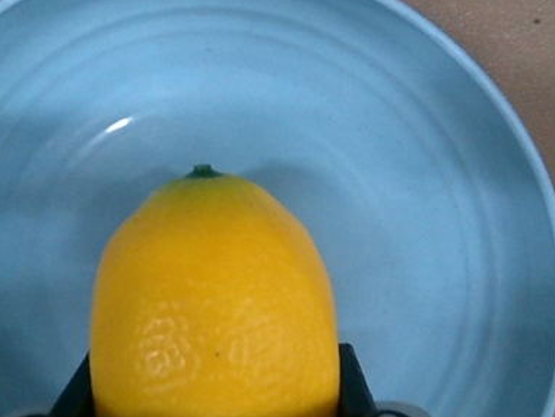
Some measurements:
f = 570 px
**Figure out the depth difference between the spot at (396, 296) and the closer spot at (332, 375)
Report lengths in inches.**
1.5 inches

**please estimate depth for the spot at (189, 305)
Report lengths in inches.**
4.7 inches

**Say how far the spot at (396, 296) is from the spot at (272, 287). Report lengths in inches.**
2.2 inches

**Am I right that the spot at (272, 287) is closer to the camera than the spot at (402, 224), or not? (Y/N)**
Y

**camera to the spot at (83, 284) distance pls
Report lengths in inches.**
6.9 inches

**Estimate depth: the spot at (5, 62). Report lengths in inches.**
5.7 inches

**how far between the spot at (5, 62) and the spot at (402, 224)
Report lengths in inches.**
4.6 inches

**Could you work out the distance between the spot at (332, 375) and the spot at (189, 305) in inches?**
1.4 inches

